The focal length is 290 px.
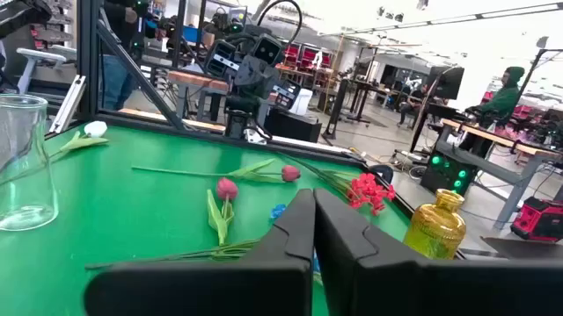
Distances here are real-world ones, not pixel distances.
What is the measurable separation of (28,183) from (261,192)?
336mm

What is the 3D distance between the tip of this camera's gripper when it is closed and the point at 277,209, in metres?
0.362

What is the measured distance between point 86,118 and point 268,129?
2191 mm

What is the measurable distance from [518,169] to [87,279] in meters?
3.918

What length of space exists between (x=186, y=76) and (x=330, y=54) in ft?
11.667

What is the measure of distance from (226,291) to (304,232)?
39 millimetres

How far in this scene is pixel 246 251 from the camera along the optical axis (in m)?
0.365

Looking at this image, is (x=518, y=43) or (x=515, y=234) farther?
(x=518, y=43)

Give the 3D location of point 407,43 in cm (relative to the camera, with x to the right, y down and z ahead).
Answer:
(200.9, -176.4, 445.9)

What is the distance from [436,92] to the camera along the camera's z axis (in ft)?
11.808

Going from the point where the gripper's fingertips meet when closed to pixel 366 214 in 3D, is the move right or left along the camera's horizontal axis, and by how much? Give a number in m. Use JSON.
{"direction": "right", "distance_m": 0.156}

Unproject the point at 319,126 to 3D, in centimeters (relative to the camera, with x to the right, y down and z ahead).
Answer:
(38.1, -27.4, 276.9)

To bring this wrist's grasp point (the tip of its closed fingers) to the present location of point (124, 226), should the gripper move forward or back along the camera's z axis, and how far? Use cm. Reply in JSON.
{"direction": "forward", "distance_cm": 25.6}

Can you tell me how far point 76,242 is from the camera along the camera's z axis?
0.321 metres

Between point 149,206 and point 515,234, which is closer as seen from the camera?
point 149,206

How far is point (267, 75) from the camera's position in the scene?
1.760 feet

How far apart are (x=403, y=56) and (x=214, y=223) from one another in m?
4.976

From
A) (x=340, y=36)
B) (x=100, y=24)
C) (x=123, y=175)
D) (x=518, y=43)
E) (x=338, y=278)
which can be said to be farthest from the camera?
(x=340, y=36)

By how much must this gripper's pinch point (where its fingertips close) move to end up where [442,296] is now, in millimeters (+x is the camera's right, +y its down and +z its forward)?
(9, -1, -75)

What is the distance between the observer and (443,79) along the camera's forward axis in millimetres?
3548

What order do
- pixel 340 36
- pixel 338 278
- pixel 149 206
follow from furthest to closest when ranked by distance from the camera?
pixel 340 36
pixel 149 206
pixel 338 278

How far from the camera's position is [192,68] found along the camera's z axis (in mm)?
2216

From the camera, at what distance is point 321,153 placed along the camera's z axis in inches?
33.17

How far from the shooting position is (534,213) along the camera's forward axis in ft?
8.381

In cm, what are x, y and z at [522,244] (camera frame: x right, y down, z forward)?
(216.7, 80.3, 251.3)

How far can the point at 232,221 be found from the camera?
429 mm

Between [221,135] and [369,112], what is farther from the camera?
[369,112]
